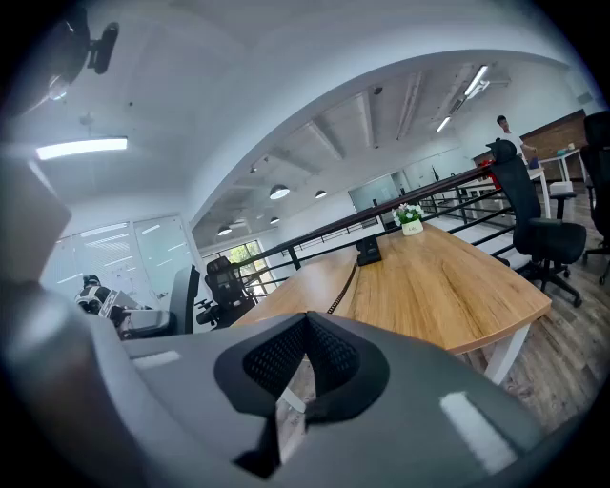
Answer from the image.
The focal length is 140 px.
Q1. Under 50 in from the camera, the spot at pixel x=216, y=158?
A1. No

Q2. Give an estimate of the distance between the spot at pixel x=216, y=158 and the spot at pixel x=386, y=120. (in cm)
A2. 463.3 cm

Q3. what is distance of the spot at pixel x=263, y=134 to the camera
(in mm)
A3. 1377 mm

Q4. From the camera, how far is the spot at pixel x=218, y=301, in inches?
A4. 68.2 in

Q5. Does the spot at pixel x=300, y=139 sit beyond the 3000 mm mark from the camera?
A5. Yes

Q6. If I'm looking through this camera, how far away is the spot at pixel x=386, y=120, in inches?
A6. 126.5 in

